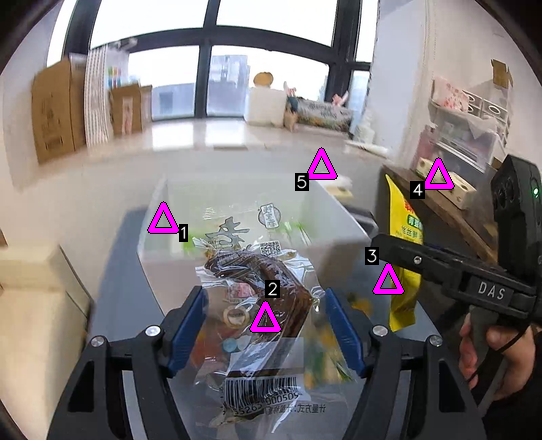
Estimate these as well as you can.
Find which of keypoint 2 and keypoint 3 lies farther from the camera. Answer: Keypoint 3, it's more distant.
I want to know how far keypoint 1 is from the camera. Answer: About 0.318 metres.
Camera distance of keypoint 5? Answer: 0.605 metres.
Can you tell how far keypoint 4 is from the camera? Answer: Roughly 0.552 metres.
